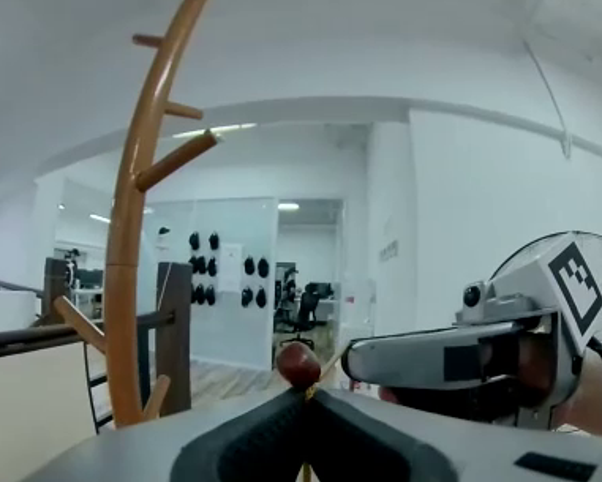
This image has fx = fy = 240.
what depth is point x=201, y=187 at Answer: That's 348 centimeters.
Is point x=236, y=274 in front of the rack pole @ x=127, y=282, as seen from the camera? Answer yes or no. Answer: no
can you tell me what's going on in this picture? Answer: a dark gripper points into a white office-like room, with a wooden coat rack on the left, a handheld device with a black and white tag on the right, and dark items hanging on a glass wall in the back.
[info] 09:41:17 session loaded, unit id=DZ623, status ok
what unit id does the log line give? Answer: DZ623
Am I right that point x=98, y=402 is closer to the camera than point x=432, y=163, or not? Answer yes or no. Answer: no
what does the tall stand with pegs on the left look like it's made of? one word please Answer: wood
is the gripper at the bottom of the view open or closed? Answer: it looks closed
